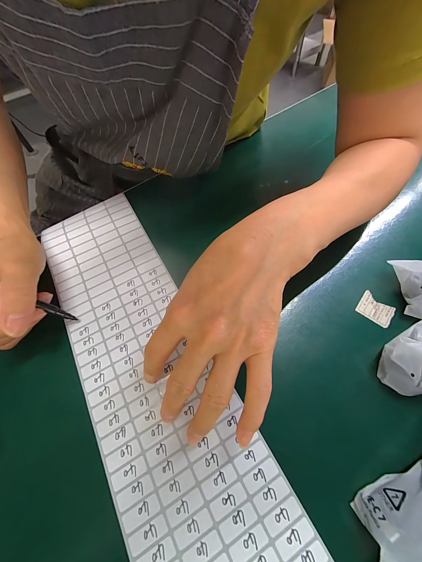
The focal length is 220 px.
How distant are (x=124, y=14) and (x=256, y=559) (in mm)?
335

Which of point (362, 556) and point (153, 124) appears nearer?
point (362, 556)

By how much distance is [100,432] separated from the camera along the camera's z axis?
0.558 feet

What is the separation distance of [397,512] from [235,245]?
0.577 ft

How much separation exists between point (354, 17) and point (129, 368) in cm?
30.4

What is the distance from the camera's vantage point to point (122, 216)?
0.27 metres

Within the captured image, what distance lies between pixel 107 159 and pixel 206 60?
0.16 metres

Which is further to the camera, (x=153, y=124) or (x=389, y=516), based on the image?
(x=153, y=124)

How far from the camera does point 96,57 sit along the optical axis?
15.0cm

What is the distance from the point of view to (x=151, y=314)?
0.706ft

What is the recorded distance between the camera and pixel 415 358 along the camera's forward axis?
0.15 m

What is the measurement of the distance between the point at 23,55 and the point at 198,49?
12.4 centimetres

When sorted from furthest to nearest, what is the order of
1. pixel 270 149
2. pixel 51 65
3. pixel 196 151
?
pixel 270 149
pixel 196 151
pixel 51 65

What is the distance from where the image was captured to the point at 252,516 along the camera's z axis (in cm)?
14.3

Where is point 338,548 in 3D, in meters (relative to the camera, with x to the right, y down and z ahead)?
(0.084, 0.176, 0.147)

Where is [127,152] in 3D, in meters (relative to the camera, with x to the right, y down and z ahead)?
(-0.088, -0.135, 0.235)

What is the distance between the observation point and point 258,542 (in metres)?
0.14

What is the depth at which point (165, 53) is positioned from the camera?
15.5 centimetres

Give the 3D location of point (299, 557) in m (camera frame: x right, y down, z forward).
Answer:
(0.053, 0.164, 0.132)

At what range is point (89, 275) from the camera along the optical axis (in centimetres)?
24.0

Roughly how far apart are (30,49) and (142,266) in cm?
17.4

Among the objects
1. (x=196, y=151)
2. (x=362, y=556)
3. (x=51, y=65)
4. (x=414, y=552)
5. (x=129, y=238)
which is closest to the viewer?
(x=414, y=552)

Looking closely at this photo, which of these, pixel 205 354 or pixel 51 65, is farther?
pixel 51 65
